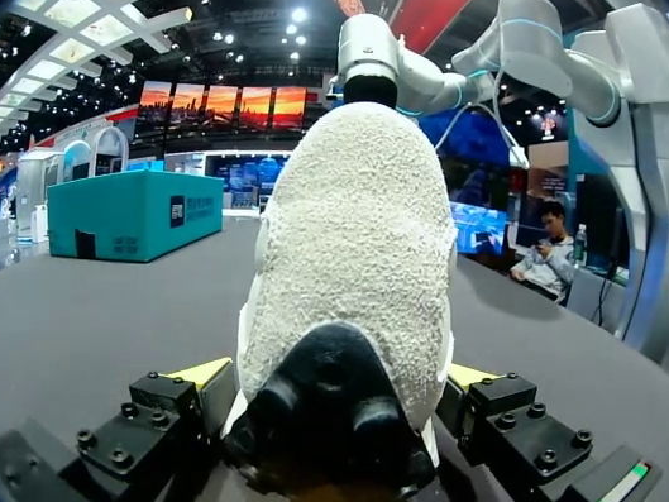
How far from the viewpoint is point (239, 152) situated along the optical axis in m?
5.130

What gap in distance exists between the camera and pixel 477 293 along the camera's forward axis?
0.317 metres

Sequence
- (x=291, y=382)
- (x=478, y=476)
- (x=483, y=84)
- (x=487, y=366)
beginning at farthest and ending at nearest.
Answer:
1. (x=483, y=84)
2. (x=487, y=366)
3. (x=478, y=476)
4. (x=291, y=382)

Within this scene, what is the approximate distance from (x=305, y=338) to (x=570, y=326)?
1.082ft

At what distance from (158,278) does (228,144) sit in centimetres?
561.3

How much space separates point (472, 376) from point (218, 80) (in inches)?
251.83

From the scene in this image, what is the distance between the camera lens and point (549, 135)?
11.184 feet

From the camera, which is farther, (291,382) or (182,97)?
(182,97)

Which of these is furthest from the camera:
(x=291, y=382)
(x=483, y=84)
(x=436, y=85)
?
(x=483, y=84)

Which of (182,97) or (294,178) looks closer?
(294,178)

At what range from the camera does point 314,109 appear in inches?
203.63

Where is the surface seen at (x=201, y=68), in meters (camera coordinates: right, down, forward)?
(-2.918, -4.030, 4.317)

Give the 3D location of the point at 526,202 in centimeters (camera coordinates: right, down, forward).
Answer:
(336.0, -91.1, 377.8)

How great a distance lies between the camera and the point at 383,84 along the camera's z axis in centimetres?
28.5

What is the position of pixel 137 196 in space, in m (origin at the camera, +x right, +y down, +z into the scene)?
(-0.291, -0.085, 0.311)

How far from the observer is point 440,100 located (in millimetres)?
521

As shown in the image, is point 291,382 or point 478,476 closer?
point 291,382

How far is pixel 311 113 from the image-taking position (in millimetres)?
5184

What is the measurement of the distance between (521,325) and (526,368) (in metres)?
0.091

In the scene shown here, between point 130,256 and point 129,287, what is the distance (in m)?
0.121

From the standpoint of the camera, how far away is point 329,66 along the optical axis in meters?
4.606

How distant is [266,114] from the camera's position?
5.011 metres

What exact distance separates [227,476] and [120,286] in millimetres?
275
